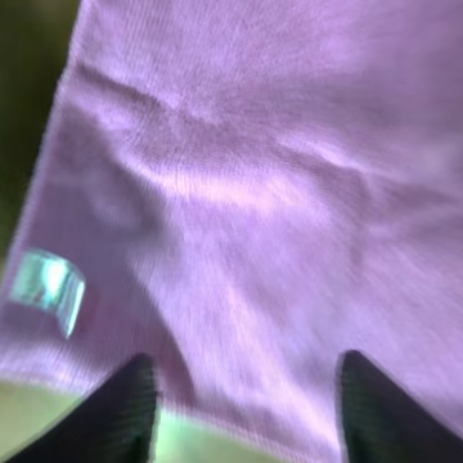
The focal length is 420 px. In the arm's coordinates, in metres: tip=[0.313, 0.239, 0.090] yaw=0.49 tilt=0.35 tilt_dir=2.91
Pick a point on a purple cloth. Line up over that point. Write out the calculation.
Purple cloth: pixel (346, 174)
Where the gripper would land: (300, 265)
Error right in the picture ≈ 0.019 m
Error up in the picture ≈ 0.041 m
Picture right, in the arm's axes = (cos(yaw), sin(yaw)) = (cos(0.49), sin(0.49)) = (0.882, 0.471)
Picture up, in the arm's axes = (-sin(yaw), cos(yaw)) = (-0.471, 0.882)
Move = error right · picture right + error up · picture up = 0.019 · (0.882, 0.471) + 0.041 · (-0.471, 0.882) = (-0.003, 0.045) m
Goal = tip + move = (0.313, 0.239) + (-0.003, 0.045) = (0.310, 0.284) m
Distance to move = √((-0.003)² + 0.045²) = 0.045 m
Lined up before the move (within 0.02 m)? 0.045 ≥ 0.02, so no
